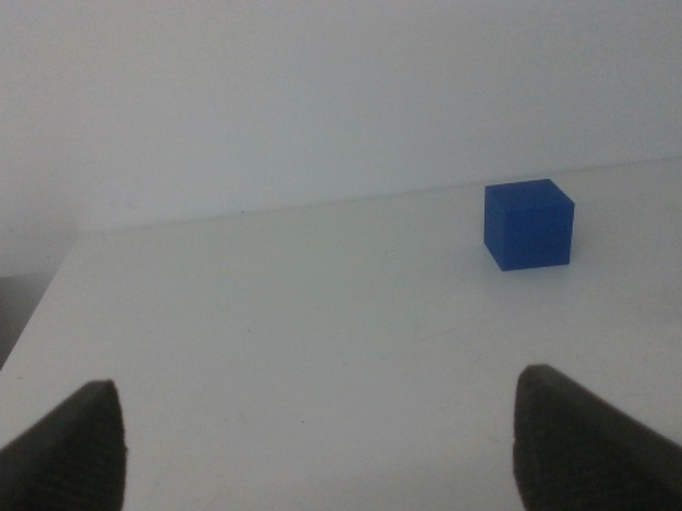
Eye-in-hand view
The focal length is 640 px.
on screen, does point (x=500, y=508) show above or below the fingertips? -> Below
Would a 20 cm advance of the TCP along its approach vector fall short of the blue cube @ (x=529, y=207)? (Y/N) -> Y
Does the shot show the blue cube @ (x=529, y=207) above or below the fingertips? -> Above
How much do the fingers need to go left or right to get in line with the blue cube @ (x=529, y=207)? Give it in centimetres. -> Right: 16.1 cm
